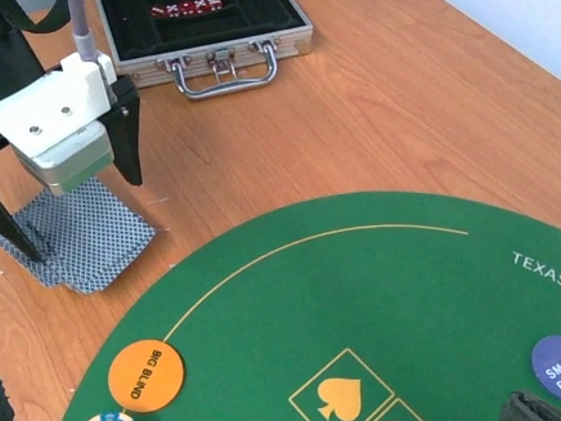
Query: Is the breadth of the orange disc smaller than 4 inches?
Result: Yes
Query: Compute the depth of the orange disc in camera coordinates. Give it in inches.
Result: Approximately 13 inches
